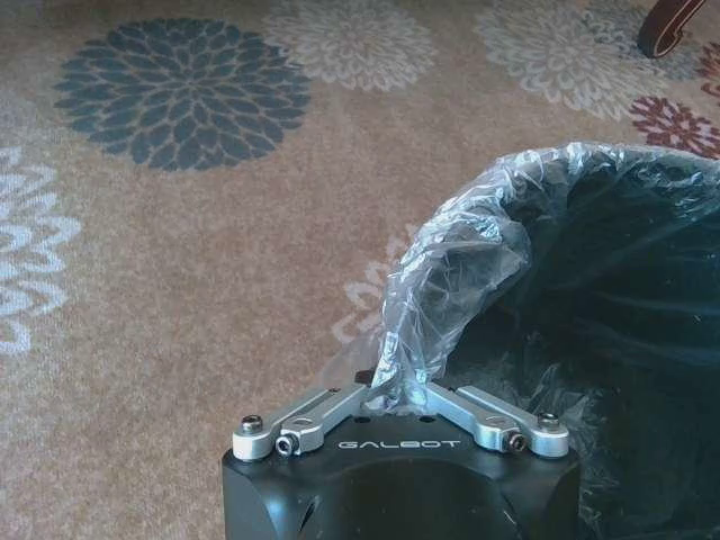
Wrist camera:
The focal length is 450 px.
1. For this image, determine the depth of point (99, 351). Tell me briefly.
46.5 cm, roughly.
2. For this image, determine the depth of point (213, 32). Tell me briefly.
78.3 cm, roughly.
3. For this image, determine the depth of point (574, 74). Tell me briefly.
92.6 cm, roughly.
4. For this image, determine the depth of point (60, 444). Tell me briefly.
41.4 cm, roughly.
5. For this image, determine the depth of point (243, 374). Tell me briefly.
48.0 cm, roughly.
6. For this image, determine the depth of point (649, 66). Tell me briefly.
100.3 cm, roughly.
